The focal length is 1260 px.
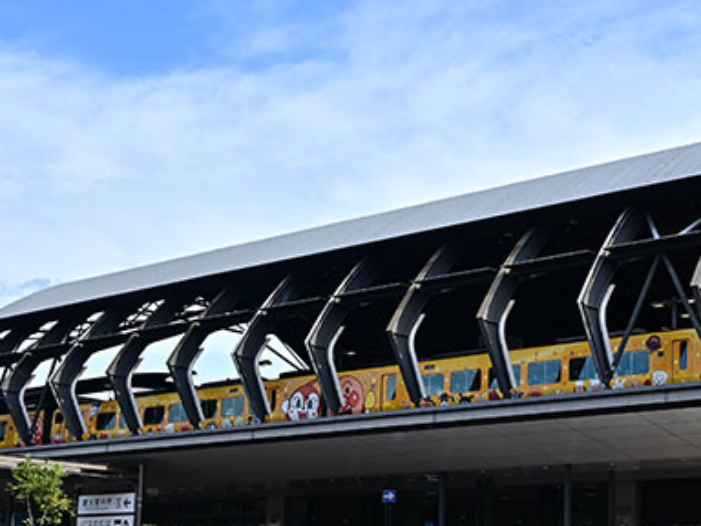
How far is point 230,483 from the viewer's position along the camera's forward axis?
40.3 meters

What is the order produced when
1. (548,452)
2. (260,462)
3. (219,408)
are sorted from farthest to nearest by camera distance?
1. (219,408)
2. (260,462)
3. (548,452)

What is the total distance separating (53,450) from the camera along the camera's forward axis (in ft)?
118

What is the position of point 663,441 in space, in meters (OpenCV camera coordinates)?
(6.90, 3.90, 27.17)

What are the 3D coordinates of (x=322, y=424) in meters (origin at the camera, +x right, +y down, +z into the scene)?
(-0.66, 3.77, 29.46)

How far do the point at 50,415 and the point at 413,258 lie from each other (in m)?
16.3

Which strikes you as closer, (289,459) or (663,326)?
(289,459)

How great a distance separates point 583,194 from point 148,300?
16369 millimetres

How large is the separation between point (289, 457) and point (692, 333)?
11.1 meters

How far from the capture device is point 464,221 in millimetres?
35169

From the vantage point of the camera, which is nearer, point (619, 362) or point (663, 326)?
point (619, 362)

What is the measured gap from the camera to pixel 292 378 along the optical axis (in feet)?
134

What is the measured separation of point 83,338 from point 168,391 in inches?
237

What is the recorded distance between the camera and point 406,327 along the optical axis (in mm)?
34330

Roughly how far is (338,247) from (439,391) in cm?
537

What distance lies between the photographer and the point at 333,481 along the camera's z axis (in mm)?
38496

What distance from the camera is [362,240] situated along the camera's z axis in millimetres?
37439

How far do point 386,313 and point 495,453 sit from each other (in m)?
17.5

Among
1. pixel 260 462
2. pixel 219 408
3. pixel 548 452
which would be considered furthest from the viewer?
pixel 219 408

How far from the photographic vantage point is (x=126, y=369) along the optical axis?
137ft

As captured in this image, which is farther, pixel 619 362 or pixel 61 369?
pixel 61 369

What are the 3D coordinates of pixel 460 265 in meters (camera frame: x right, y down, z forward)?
(3.57, 0.09, 40.90)

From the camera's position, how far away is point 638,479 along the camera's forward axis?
34.6m
